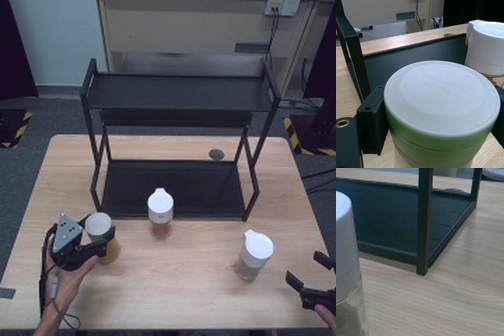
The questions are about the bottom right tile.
When you look at this picture and think about how far things are from the camera, which would you say is nearer, the spot at (388, 214) or the spot at (364, 335)?
Answer:
Between the spot at (388, 214) and the spot at (364, 335), the one closer to the camera is the spot at (364, 335).
From the spot at (439, 297), how far is the spot at (364, 335)?
Answer:
The distance separating the spot at (439, 297) and the spot at (364, 335) is roughly 10.9 cm.
Which of the spot at (365, 250) and the spot at (439, 297) is the camera farther from?
Answer:
Of the spot at (365, 250) and the spot at (439, 297), the one sitting further away is the spot at (365, 250).
More than 50 cm between the camera and the spot at (374, 251)? Write 1 for yes and 0 for no.
Answer:
0
Give the 3D distance separating the spot at (443, 323) and the spot at (438, 192).
Answer:
The segment joining the spot at (443, 323) and the spot at (438, 192) has a length of 29.7 cm.
